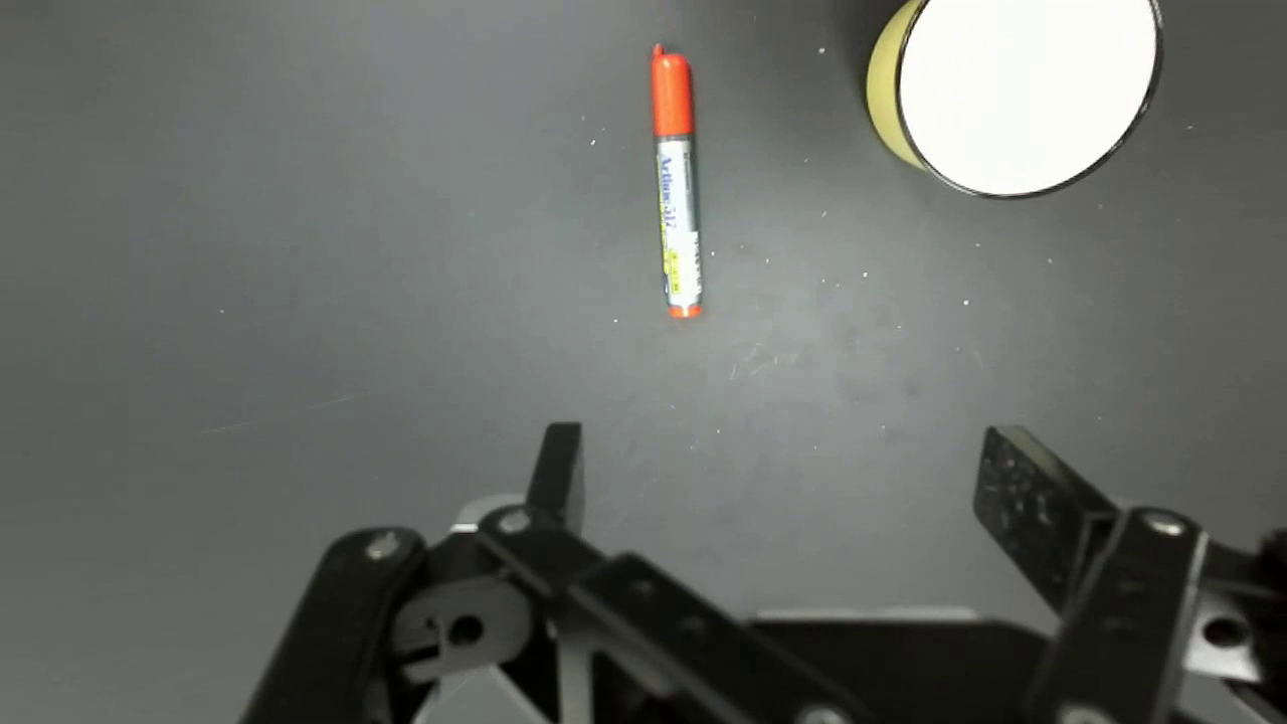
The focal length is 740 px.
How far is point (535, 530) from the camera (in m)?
0.113
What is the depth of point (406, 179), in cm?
39.8
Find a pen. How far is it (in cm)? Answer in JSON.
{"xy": [677, 191], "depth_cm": 37.5}
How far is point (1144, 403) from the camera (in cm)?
41.5
